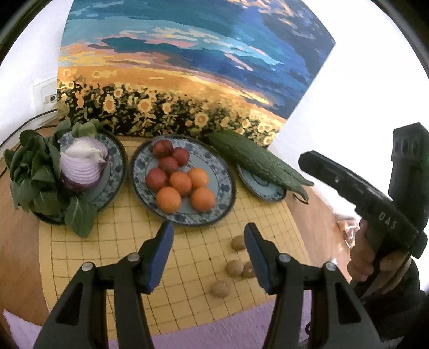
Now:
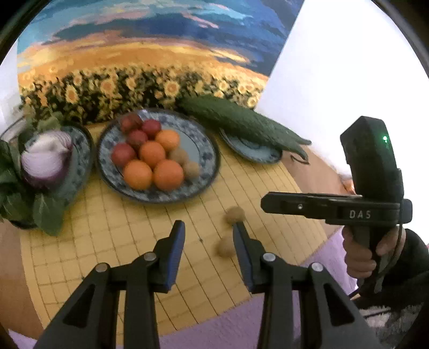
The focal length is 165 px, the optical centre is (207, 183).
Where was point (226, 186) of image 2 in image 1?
[235, 216]
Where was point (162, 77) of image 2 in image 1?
[195, 108]
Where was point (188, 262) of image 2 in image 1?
[197, 275]
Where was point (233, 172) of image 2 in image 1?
[243, 205]
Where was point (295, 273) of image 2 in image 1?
on the gripper
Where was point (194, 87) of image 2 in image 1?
[220, 121]
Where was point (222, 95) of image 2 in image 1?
[243, 132]
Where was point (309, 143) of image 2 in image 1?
[311, 184]
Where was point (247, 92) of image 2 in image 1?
[264, 131]
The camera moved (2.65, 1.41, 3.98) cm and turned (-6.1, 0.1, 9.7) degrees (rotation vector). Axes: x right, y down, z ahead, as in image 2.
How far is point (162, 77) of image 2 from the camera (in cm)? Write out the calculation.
In image 1: (195, 108)
Lens distortion: too large to triangulate
Depth: about 22.2 cm
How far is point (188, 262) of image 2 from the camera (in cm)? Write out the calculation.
In image 1: (197, 275)
Lens distortion: too large to triangulate
Depth: about 16.3 cm
